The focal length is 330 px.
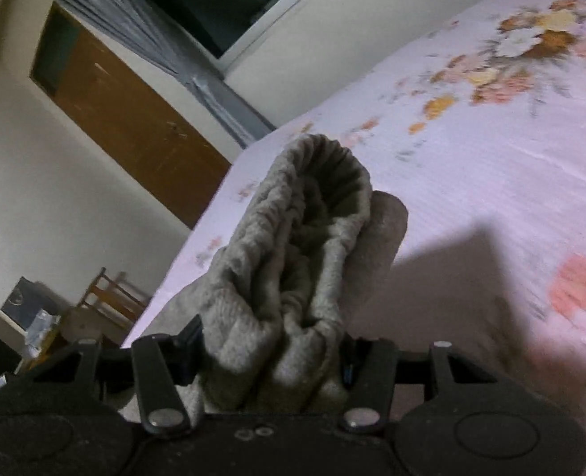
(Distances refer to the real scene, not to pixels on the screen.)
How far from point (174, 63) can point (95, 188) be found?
1331 mm

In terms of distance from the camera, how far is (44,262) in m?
1.867

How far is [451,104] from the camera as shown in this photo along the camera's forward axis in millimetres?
508

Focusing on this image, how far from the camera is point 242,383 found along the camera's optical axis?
0.105 metres

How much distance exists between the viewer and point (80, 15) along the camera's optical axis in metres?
1.429

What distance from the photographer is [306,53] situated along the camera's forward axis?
1.562 metres

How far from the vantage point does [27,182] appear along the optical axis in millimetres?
1898

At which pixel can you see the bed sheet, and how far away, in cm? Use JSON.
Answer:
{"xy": [496, 164], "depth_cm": 34.2}

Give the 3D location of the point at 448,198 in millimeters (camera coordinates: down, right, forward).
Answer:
(-49, 191, 372)

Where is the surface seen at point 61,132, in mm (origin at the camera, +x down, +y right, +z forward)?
(-930, -1951, 2221)

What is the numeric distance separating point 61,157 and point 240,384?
113.41 inches

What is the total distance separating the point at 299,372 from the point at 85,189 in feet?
9.099

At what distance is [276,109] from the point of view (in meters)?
1.836

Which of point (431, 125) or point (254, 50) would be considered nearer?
point (431, 125)

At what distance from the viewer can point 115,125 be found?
2184 mm

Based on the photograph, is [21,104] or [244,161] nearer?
[244,161]

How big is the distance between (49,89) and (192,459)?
10.360ft

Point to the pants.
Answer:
[309, 253]

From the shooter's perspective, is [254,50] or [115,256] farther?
[115,256]
